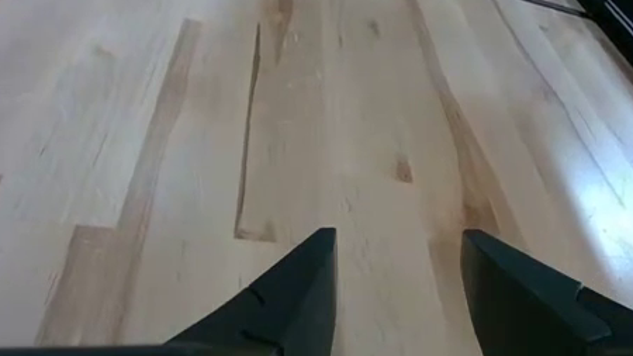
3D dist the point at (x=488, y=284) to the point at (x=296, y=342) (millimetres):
45
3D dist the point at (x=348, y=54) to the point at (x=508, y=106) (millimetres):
120
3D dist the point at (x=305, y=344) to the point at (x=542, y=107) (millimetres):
316
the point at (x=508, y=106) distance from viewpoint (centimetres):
31
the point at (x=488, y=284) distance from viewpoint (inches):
3
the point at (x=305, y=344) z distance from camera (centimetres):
7
